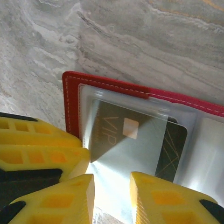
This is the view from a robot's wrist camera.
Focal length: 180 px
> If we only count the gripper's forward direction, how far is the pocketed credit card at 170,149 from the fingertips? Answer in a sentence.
Along where the gripper points, the separation between its tips and the pocketed credit card at 170,149 is 0.009 m.
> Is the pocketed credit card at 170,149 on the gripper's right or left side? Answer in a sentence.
Relative to my fingers, the pocketed credit card at 170,149 is on my right.
